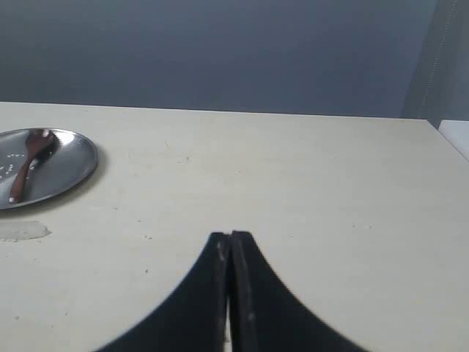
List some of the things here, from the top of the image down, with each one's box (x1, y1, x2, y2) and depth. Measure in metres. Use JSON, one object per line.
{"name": "round metal tray", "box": [0, 128, 98, 210], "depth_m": 0.531}
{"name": "brown wooden spoon", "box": [9, 129, 54, 203], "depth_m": 0.553}

